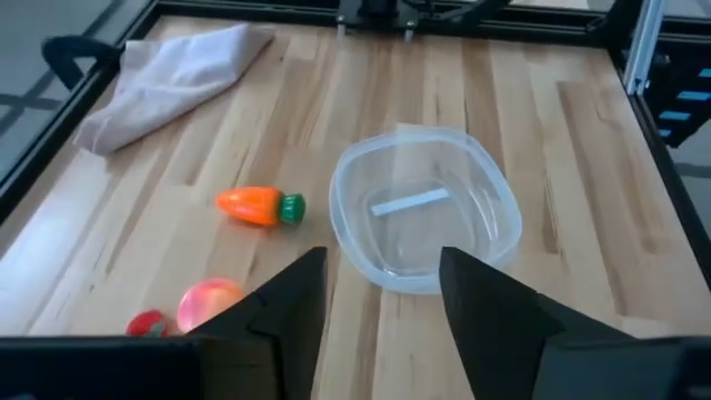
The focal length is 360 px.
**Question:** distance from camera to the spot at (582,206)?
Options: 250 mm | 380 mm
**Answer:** 380 mm

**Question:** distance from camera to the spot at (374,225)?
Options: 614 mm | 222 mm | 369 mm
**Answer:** 369 mm

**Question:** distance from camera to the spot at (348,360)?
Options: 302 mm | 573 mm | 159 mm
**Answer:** 302 mm

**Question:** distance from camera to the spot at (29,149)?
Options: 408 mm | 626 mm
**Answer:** 408 mm

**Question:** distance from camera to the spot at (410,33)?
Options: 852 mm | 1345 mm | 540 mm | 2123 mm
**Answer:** 540 mm

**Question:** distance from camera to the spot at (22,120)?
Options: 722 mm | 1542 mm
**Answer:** 1542 mm

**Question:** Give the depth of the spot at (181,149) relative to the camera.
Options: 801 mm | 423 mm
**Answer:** 423 mm

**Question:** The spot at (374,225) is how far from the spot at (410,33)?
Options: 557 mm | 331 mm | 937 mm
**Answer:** 331 mm

